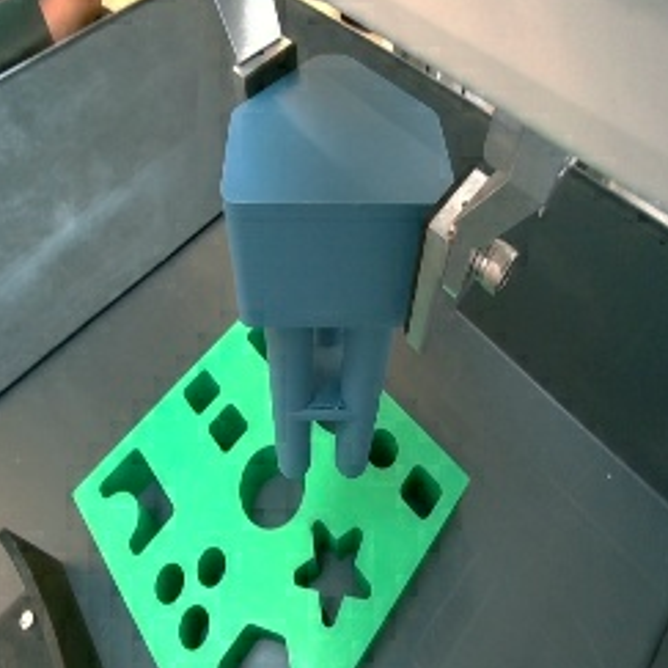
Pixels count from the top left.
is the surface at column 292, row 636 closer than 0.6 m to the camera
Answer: Yes
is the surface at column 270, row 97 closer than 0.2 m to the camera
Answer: Yes
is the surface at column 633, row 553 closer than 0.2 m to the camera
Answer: No
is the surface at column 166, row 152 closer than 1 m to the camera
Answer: Yes
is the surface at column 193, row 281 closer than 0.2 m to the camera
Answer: No
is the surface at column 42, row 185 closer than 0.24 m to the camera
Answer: No
